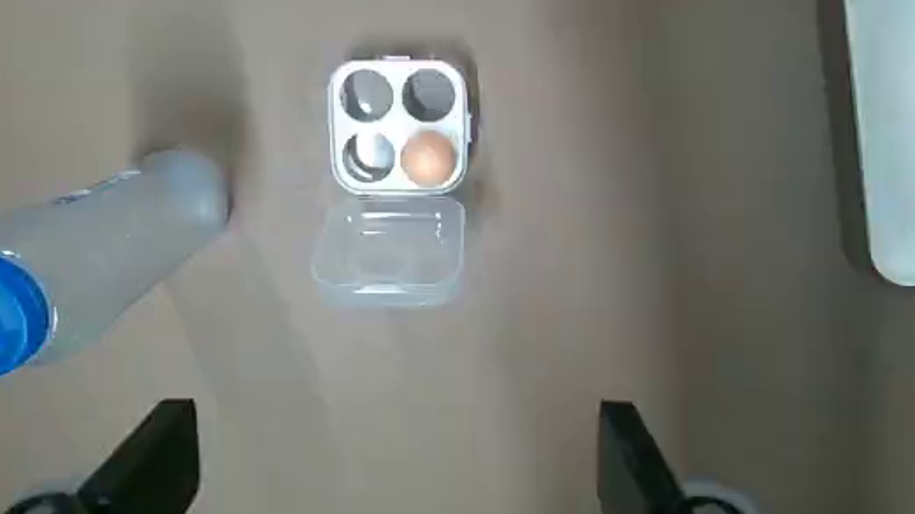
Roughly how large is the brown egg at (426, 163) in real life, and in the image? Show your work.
True size ≈ 4.1 cm
Opposite edges: (416, 184), (441, 135)
Size in the image = sqrt((441 - 416)^2 + (184 - 135)^2) = 55 px
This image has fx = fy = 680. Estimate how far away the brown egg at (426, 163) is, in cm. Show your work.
Distance = focal length * true size / size in the image = 680 * 4.1 / 55 = 50.7 cm
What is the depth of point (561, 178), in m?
0.55
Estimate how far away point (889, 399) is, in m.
0.57
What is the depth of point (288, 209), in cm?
57.1
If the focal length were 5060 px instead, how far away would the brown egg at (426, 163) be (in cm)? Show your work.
Distance = focal length * true size / size in the image = 5060 * 4.1 / 55 = 377.2 cm
